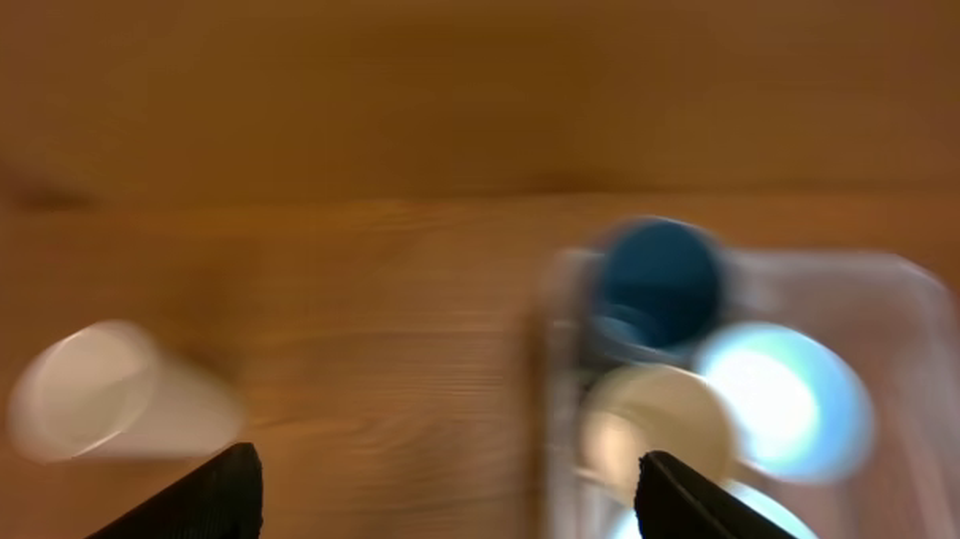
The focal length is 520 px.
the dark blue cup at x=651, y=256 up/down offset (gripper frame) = 6 centimeters down
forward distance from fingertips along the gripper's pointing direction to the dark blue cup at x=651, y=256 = 24 centimeters
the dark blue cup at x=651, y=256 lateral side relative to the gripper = Right
